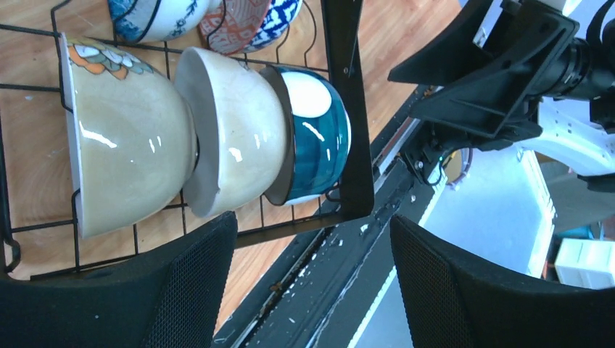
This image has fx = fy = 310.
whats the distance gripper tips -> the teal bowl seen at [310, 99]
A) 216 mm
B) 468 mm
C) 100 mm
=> C) 100 mm
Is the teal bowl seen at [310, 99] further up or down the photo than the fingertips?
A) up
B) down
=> A) up
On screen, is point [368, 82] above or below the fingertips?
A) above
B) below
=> A) above
